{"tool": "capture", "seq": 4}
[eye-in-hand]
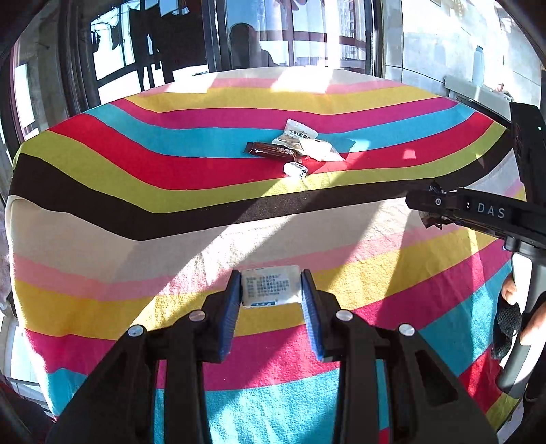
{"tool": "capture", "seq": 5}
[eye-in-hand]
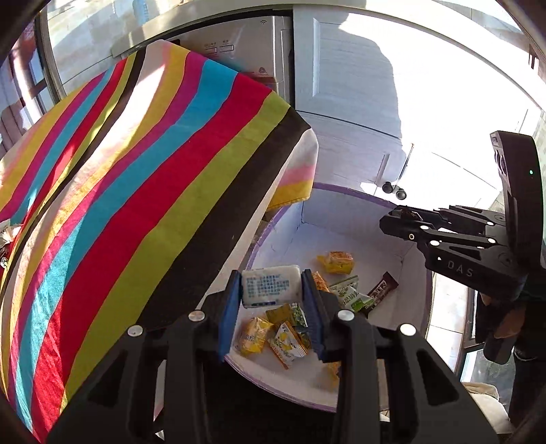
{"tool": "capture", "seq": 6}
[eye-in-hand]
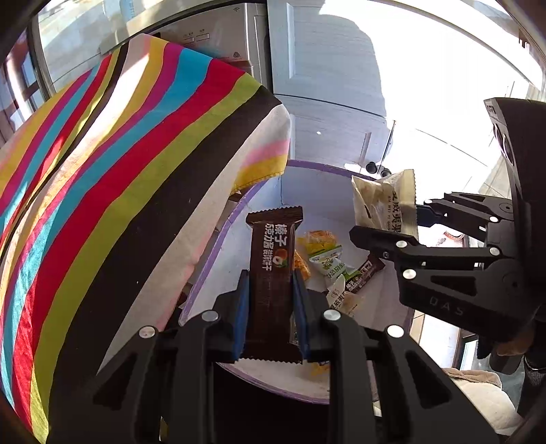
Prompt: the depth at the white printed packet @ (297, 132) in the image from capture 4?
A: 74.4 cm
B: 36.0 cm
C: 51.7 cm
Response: B

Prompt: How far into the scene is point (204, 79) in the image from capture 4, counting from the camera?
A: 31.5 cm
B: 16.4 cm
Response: A

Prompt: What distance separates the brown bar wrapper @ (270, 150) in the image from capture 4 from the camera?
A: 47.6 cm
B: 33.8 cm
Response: B

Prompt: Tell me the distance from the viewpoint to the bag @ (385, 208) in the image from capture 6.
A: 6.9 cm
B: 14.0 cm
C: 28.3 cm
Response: B

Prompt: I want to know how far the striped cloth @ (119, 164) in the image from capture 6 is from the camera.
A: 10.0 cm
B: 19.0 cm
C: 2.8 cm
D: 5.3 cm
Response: B

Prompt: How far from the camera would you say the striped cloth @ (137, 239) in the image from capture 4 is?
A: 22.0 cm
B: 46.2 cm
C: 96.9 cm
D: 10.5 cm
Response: A

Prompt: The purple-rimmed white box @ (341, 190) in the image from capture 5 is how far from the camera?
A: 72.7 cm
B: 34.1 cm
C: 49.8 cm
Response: B

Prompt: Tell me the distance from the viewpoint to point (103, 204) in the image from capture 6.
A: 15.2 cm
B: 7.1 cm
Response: A

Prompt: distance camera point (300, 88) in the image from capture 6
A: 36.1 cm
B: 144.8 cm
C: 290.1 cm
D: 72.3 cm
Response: A

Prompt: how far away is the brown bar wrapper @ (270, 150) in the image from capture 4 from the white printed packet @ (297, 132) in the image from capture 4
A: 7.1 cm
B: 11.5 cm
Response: A

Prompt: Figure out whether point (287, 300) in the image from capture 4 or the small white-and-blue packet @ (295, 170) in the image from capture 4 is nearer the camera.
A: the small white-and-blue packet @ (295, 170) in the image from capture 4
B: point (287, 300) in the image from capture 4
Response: B

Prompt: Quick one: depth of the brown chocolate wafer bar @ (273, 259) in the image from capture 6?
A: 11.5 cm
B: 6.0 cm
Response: A

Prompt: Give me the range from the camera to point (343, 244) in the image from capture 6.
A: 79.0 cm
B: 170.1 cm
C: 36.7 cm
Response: C

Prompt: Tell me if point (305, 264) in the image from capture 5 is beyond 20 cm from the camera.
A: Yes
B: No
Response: A

